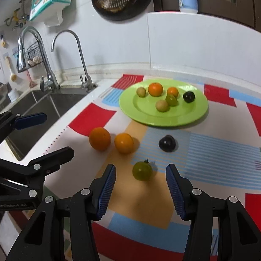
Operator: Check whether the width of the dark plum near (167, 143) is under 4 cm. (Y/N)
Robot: Y
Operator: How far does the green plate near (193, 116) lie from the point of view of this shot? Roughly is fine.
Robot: about 24 cm
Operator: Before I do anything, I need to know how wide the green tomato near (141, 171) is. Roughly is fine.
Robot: about 3 cm
